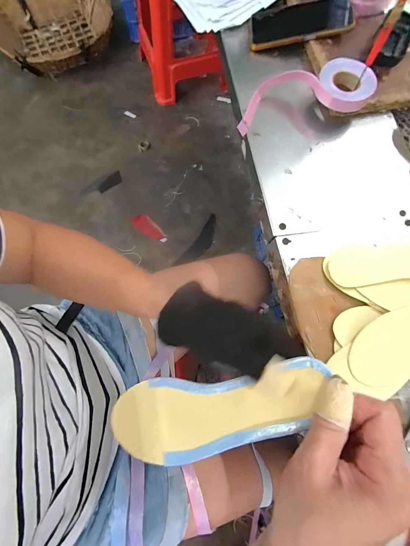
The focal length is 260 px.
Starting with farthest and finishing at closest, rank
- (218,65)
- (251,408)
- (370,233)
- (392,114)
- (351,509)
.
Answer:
(218,65) → (392,114) → (370,233) → (251,408) → (351,509)

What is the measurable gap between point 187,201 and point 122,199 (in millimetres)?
290

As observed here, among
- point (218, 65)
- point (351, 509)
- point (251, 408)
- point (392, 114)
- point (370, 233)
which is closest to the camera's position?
point (351, 509)

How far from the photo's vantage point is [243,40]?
0.493m

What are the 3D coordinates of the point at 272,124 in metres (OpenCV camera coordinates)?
(0.105, -0.233, 0.412)

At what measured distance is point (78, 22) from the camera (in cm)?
149.6

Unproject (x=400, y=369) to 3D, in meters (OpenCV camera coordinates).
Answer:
(0.221, 0.109, 0.297)

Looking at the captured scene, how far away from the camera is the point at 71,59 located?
129.4 centimetres

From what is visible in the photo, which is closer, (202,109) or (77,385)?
(77,385)

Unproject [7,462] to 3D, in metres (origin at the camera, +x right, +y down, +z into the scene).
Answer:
(-0.121, 0.116, 0.161)

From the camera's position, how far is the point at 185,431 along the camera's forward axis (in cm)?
21.6

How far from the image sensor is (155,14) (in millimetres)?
1013

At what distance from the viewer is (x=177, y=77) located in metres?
1.242

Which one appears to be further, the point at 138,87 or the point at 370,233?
the point at 138,87

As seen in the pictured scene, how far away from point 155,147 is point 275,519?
141.4cm

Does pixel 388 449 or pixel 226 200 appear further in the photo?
pixel 226 200

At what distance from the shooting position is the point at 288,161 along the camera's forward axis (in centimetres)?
39.1

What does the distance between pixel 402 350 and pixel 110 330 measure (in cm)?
38.8

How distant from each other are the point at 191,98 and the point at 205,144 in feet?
0.935

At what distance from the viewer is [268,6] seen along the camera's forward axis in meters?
0.476

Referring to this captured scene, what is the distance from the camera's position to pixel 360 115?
41.6cm

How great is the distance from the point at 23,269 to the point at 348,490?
0.344 meters

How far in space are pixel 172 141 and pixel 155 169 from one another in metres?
0.190
